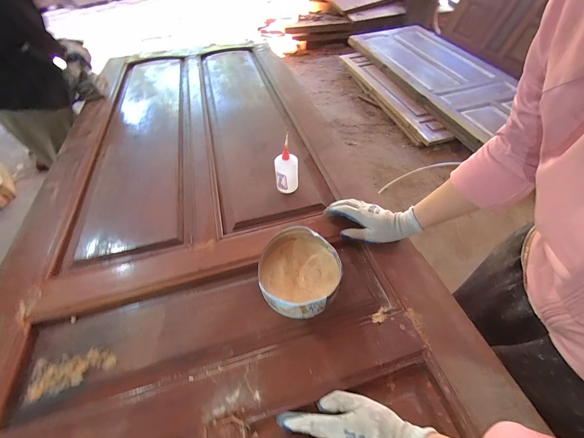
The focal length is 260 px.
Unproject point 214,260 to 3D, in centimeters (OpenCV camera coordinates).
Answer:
(-15.7, 8.3, 52.5)

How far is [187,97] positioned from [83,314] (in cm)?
91.1

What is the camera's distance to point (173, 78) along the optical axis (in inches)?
51.95

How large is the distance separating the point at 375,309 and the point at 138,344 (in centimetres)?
41.2

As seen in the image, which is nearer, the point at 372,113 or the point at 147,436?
the point at 147,436

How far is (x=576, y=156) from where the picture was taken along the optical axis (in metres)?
0.195

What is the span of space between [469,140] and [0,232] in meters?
3.260

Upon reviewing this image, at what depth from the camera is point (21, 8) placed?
0.771 metres

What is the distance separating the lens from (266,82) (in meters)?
1.101

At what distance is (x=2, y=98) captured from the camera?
36.08 inches

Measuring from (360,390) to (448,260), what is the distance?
3.780 ft

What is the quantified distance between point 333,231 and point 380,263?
11.4 centimetres

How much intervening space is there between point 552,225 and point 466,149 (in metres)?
1.944

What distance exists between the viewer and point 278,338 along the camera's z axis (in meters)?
0.434

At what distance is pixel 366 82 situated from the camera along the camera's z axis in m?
2.304

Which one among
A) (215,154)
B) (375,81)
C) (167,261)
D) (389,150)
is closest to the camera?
(167,261)

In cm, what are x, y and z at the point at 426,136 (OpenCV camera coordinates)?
(98.3, -60.7, 189.6)

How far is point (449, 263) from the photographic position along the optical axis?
4.272ft

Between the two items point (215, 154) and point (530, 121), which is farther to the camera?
point (215, 154)

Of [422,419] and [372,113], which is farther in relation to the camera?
[372,113]

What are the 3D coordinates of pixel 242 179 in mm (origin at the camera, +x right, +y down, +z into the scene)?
(-134, -108, 696)

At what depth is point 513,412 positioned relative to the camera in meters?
0.342

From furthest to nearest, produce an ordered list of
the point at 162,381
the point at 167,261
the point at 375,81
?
the point at 375,81 → the point at 167,261 → the point at 162,381
